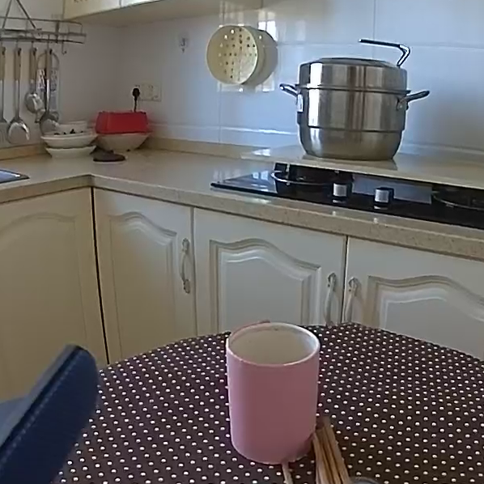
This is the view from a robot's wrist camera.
distance from camera to the pink cup seen at column 276, row 422 in centimeters? -> That's 39.3cm.
Does the pink cup seen at column 276, row 422 measure wider than 3cm across? Yes or no? -> Yes.
